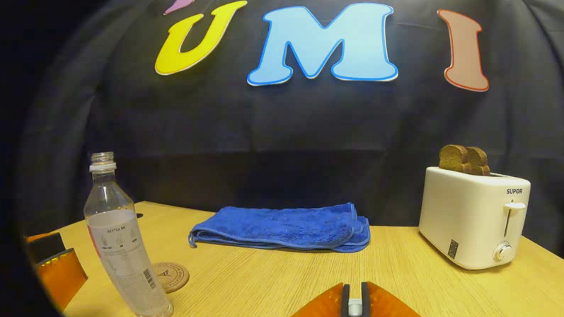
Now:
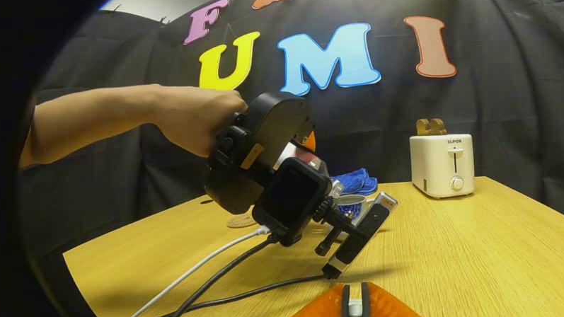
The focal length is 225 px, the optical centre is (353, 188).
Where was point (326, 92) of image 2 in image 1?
[315, 83]
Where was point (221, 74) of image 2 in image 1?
[184, 48]
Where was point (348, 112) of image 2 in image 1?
[342, 117]
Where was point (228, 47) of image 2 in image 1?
[205, 17]
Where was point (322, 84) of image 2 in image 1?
[311, 72]
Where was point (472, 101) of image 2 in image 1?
[502, 128]
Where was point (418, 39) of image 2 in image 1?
[451, 37]
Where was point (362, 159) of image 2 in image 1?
[350, 189]
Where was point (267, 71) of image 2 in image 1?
[240, 48]
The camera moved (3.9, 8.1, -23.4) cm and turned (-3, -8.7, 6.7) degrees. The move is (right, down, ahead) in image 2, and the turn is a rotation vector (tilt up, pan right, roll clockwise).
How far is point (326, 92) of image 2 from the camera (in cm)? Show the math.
Same point in image 1: (315, 83)
Lens distortion: too large to triangulate
Estimated depth: about 67.9 cm
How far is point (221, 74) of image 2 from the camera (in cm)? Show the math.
Same point in image 1: (184, 48)
Lens distortion: too large to triangulate
Estimated depth: about 66.7 cm
